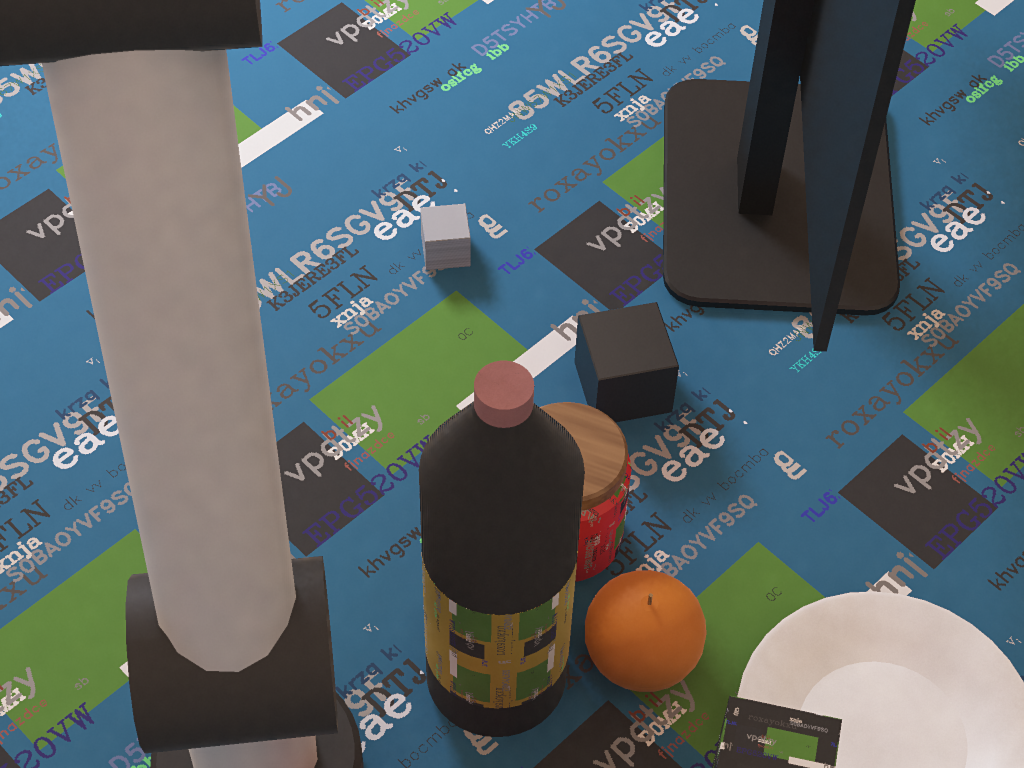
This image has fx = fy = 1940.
Compared to point (227, 104), how much farther from the lens is the monitor at pixel (761, 203) in metres? Just the number. Answer: 0.63
How far is the monitor at pixel (761, 203) to the block at pixel (626, 362) in metres? Just the number. Answer: 0.20
Could you estimate how far the block at pixel (626, 362) is from the camera in metres? Just the number. Answer: 1.29
Does the cube at pixel (445, 236) fall at a range of less than 2.2 meters from the camera? Answer: Yep
Compared with point (84, 34), is the bottle at pixel (499, 556) closer to the camera? Answer: Nope
Camera-wise, point (46, 42) or point (787, 32), which is closer? Answer: point (46, 42)
How far back from the lens is point (161, 615) in metres? Just the number. Answer: 0.98
